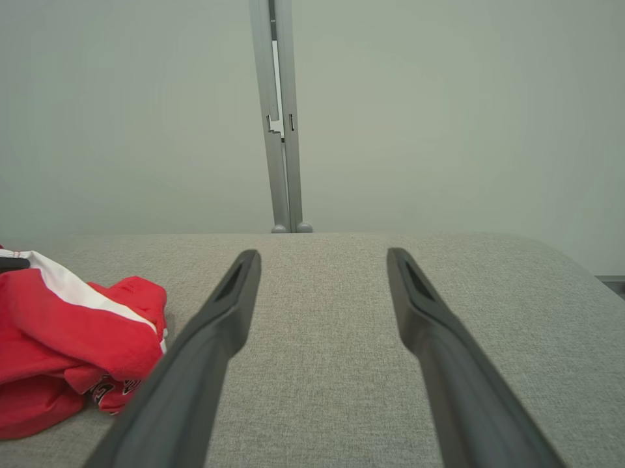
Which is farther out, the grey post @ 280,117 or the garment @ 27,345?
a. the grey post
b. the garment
a

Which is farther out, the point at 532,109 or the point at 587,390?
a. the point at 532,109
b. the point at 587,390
a

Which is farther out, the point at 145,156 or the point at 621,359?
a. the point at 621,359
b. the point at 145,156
b

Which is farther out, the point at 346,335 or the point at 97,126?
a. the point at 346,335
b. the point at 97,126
b

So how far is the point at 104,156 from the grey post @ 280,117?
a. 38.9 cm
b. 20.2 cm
a

